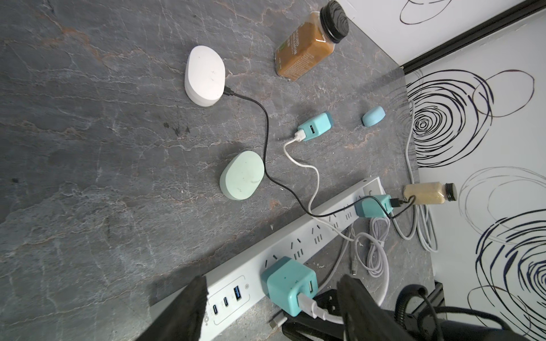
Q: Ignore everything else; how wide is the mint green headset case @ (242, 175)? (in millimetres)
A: 42
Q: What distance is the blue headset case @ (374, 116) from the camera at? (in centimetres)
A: 43.1
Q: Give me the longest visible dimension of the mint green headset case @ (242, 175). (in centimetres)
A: 6.0
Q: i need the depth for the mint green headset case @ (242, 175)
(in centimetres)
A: 21.5
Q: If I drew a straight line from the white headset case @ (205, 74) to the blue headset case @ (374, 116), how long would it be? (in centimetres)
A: 37.9
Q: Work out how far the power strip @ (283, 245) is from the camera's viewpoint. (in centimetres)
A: 23.2
